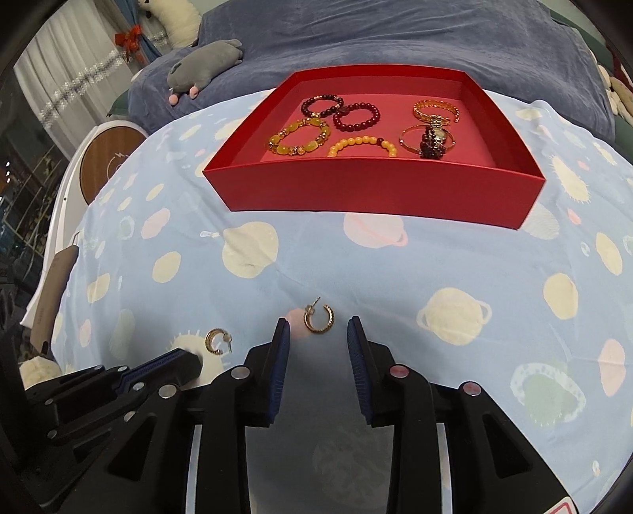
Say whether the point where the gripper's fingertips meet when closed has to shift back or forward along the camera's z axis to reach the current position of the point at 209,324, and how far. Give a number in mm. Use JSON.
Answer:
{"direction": "forward", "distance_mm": 24}

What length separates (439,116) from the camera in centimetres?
20.7

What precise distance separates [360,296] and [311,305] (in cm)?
2.9

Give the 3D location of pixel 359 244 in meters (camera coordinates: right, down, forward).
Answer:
(0.027, -0.014, 0.158)

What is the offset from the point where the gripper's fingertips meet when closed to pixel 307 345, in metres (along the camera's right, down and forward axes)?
(-0.007, 0.008, 0.003)

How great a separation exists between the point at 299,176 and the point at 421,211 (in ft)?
0.28

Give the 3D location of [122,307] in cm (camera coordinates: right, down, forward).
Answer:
(-19.2, 4.1, 18.2)

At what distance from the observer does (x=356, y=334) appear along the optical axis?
4.19 inches

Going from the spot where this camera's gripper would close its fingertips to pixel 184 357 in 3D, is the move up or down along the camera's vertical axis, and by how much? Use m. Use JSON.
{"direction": "down", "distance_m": 0.020}

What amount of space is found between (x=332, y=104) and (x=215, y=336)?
309mm

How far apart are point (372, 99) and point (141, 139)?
118.1 cm

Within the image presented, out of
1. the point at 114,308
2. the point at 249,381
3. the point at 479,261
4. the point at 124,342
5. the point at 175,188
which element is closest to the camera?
the point at 249,381

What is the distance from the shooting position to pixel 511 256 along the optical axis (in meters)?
0.13

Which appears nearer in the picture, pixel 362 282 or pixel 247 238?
pixel 362 282

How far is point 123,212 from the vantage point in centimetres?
28.1

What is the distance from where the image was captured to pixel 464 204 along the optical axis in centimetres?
13.4

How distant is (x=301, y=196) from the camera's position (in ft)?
0.56

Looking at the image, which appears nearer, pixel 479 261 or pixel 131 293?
pixel 479 261

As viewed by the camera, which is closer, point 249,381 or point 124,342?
point 249,381

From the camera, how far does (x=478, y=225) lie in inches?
5.65

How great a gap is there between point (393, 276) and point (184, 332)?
5.83 inches

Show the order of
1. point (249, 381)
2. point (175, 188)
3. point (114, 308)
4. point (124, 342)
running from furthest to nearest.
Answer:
point (175, 188) > point (114, 308) > point (124, 342) > point (249, 381)

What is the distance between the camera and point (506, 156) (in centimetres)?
14.4

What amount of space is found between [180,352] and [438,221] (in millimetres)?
191

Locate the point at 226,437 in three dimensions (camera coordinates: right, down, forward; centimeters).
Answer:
(-2.4, 4.4, 4.9)

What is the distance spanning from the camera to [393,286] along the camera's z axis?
0.453 ft

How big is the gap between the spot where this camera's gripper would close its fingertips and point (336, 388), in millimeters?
31
